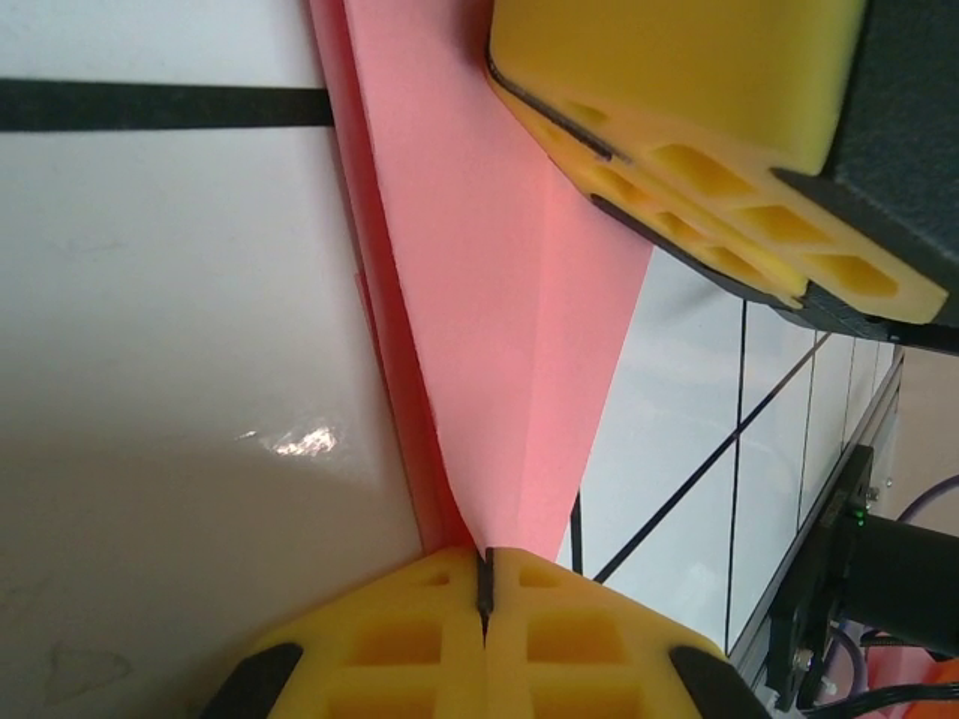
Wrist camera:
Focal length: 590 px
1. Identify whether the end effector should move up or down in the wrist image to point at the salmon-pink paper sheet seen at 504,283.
Up.
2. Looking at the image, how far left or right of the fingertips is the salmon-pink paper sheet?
Right by 3 mm.
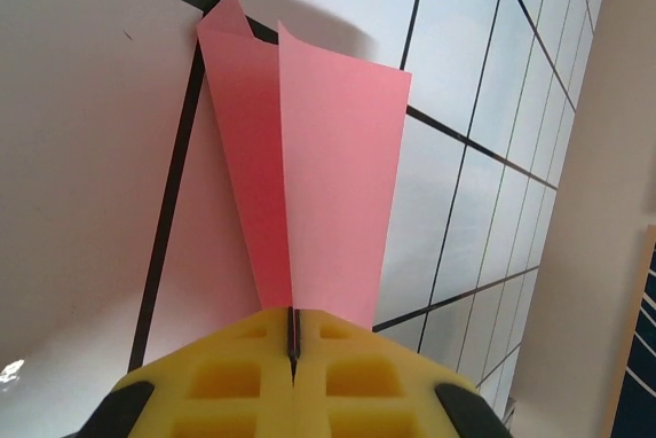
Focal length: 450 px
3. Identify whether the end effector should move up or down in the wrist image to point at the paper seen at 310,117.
Up.
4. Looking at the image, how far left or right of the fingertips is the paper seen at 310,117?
Right by 5 mm.
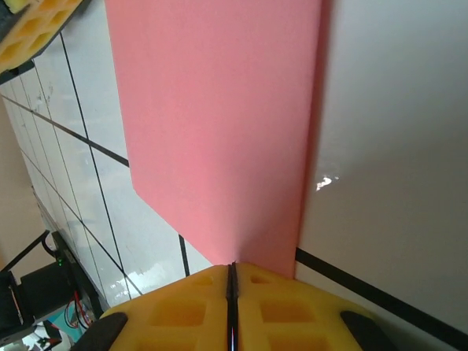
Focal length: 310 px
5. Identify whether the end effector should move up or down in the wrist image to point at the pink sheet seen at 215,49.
Up.
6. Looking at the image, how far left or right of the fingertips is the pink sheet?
Left by 5 mm.
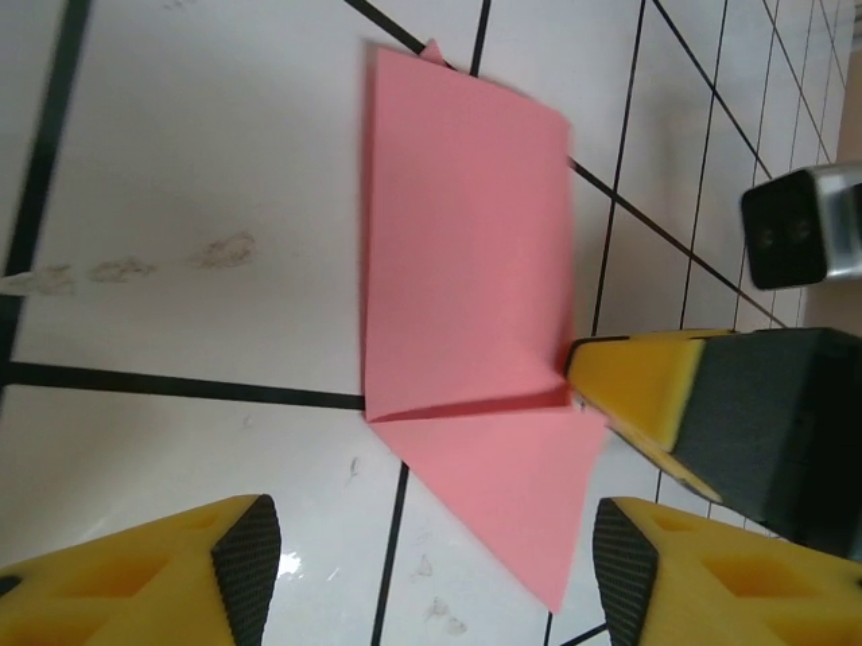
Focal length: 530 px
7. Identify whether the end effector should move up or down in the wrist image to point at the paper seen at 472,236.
Up.
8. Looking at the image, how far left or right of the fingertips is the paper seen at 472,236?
Right by 11 mm.
